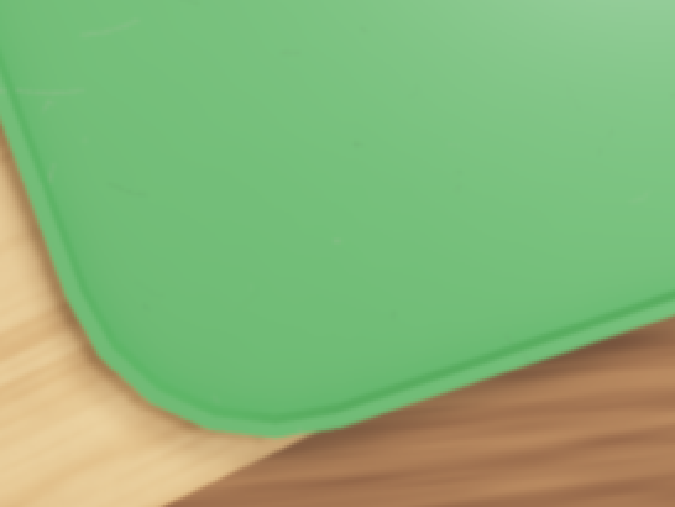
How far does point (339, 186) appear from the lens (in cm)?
34.5

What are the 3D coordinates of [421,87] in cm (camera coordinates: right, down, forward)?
(2.5, -4.9, 34.1)

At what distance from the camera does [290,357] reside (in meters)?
0.353

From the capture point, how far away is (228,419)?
0.345 m

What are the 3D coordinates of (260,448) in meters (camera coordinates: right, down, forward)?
(-0.023, 0.059, 0.360)

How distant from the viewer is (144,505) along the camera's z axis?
0.361 m

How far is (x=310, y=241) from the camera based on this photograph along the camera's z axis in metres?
0.347

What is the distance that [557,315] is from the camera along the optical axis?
13.94 inches

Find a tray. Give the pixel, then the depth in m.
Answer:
(438, 33), 0.339 m

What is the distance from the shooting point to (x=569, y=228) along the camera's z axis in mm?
350

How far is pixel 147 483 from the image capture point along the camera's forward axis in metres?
0.360
